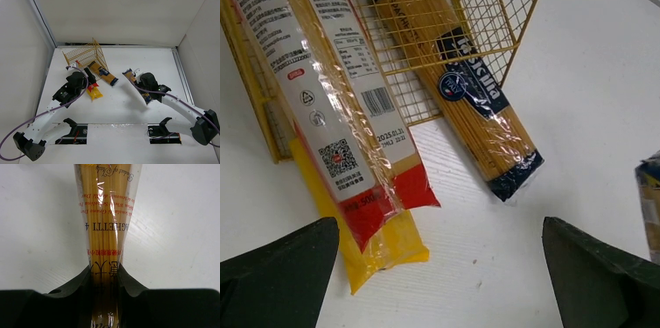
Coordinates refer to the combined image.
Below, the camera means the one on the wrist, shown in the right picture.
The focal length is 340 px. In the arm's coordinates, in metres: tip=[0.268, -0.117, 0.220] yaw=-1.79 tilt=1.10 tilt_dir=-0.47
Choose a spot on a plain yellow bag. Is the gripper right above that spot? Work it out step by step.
Plain yellow bag: pixel (387, 245)
Going straight down, the gripper lands at: (374, 230)
Error right in the image ≈ 0.023 m
Error up in the image ≈ -0.013 m
Image right, in the arm's axes = (cos(yaw), sin(yaw)) = (cos(-1.79), sin(-1.79)) = (-0.217, -0.976)
Image up, in the arm's axes = (-sin(yaw), cos(yaw)) = (0.976, -0.217)
Move = error right × image right + error up × image up = 0.023 × (-0.217, -0.976) + (-0.013) × (0.976, -0.217) = (-0.018, -0.020) m
Target = tip + move = (0.268, -0.117) + (-0.018, -0.020) = (0.250, -0.137) m
Distance to move = √((-0.018)² + (-0.020)²) = 0.027 m
Lined up (within 0.02 m)? 0.027 ≥ 0.02, so no
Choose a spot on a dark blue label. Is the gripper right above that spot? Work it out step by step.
Dark blue label: pixel (471, 103)
Going straight down, the gripper lands at: (374, 230)
Error right in the image ≈ 0.113 m
Error up in the image ≈ 0.139 m
Image right, in the arm's axes = (cos(yaw), sin(yaw)) = (cos(-1.79), sin(-1.79)) = (-0.217, -0.976)
Image up, in the arm's axes = (-sin(yaw), cos(yaw)) = (0.976, -0.217)
Move = error right × image right + error up × image up = 0.113 × (-0.217, -0.976) + 0.139 × (0.976, -0.217) = (0.111, -0.140) m
Target = tip + move = (0.268, -0.117) + (0.111, -0.140) = (0.379, -0.257) m
Distance to move = √(0.111² + (-0.140)²) = 0.179 m
Lined up (within 0.02 m)? 0.179 ≥ 0.02, so no
